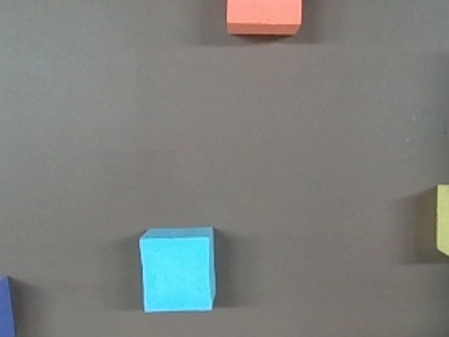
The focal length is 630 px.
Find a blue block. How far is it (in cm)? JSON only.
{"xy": [175, 255], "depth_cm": 52.3}
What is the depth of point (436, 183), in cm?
57.4
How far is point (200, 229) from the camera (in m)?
0.577
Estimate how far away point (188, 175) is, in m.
0.574
